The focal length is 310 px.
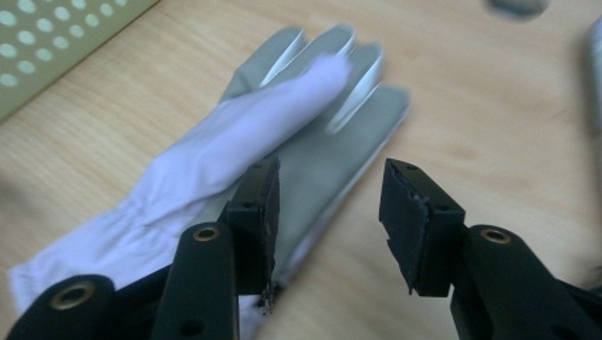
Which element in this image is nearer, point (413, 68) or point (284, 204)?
point (284, 204)

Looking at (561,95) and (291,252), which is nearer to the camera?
(291,252)

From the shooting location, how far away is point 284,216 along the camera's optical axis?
161 millimetres

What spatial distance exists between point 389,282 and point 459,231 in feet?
0.345

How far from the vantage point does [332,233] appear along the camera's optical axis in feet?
0.593

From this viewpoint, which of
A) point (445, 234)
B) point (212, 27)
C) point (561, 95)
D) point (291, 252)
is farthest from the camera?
point (212, 27)

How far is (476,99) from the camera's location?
0.218m

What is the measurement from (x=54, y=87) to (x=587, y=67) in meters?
0.408

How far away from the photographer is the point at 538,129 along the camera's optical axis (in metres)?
0.204

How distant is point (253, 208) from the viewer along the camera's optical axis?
0.236 ft

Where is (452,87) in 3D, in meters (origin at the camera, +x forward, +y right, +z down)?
(0.224, 0.110, -0.060)

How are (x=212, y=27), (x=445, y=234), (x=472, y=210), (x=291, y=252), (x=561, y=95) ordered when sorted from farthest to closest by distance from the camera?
1. (x=212, y=27)
2. (x=561, y=95)
3. (x=472, y=210)
4. (x=291, y=252)
5. (x=445, y=234)

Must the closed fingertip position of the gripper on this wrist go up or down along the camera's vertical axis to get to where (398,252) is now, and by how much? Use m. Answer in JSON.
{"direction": "down", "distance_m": 0.017}

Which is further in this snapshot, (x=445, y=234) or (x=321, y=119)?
(x=321, y=119)

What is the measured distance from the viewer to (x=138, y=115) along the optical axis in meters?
0.228

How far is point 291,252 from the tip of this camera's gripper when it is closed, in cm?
5.5

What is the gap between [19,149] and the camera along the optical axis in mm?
220

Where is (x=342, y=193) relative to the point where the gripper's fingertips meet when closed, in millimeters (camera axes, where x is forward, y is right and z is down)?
(65, 15, 7)

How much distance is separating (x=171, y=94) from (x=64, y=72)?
0.096 metres

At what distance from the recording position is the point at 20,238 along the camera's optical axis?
0.622 feet

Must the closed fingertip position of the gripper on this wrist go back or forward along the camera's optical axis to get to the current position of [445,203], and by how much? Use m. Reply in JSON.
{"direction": "back", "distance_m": 0.037}

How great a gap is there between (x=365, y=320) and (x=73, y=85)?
0.274m

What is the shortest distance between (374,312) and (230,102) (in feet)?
0.455

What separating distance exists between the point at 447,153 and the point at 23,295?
0.231 m

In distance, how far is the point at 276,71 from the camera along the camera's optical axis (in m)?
0.213

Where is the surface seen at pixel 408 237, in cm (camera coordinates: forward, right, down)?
(8.3, 2.9, 1.8)

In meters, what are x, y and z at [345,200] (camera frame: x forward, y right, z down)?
(0.189, 0.028, 0.019)
